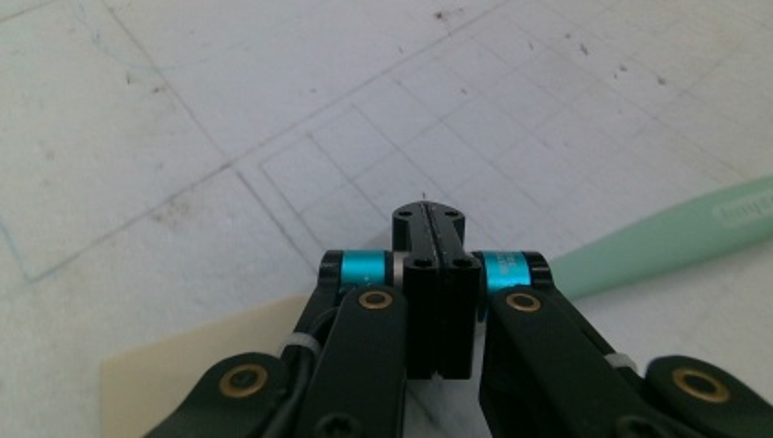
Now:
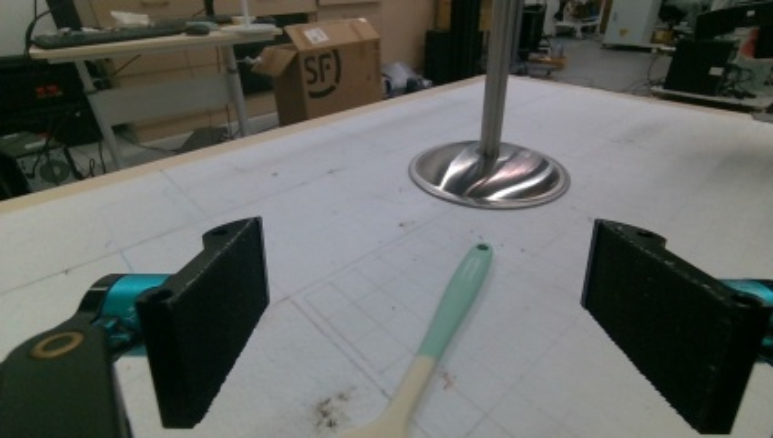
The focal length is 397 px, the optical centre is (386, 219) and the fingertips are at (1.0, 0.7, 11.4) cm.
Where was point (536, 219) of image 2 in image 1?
[689, 15]
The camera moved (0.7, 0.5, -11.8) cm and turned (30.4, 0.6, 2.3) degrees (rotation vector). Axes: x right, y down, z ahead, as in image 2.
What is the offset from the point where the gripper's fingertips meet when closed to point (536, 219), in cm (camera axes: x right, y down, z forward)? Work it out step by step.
In image 1: (689, 15)
Lens distortion: small
With the camera's turn undone = (689, 15) rotated by (-30.4, -0.6, -2.3) degrees = (645, 232)
Parallax in x = 645 − 536 = 109 px
Pixels from centre = 645 − 386 = 259 px
Depth = (focal length × move right − pixels from centre × move ahead) ÷ parallax = (397 × 0.7 − 259 × (-11.8)) ÷ 109 = (277.9 − (-3056.2)) ÷ 109 = 3334.1 ÷ 109 = 30.6 cm
Right of the camera = (x − centre x) × depth ÷ focal length = (536 − 386) × 30.6 ÷ 397 = 11.6 cm
Down from the camera = (y − centre y) × depth ÷ focal length = (219 − 219) × 30.6 ÷ 397 = 0.0 cm
Offset = (right, down, depth) − fingertips = (11.6, 0.0, 30.6) − (1.0, 0.7, 11.4) = (10.6, -0.7, 19.2) cm
Between the fingers? no
